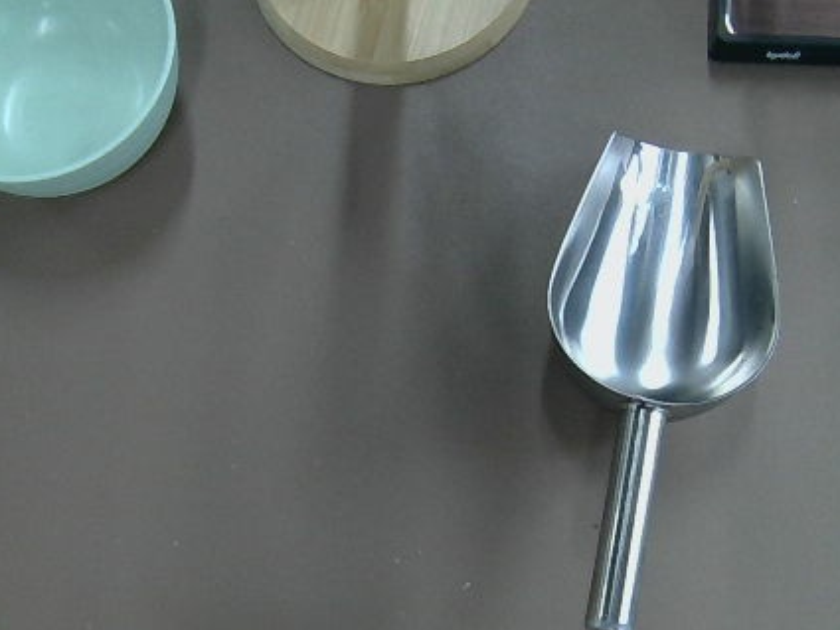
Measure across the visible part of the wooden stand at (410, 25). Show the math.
Real size ≈ 12.2 cm
Endpoints: (271, 25), (512, 25)
Apparent size = 512 - 271 = 241 px
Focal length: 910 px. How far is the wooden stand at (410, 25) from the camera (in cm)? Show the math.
Depth = focal length × real size / apparent size = 910 × 12.2 / 241 = 46.1 cm
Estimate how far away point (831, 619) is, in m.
0.394
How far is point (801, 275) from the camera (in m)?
0.426
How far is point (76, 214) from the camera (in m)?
0.457
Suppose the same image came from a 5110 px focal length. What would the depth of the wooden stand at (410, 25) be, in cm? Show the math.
Depth = focal length × real size / apparent size = 5110 × 12.2 / 241 = 258.7 cm
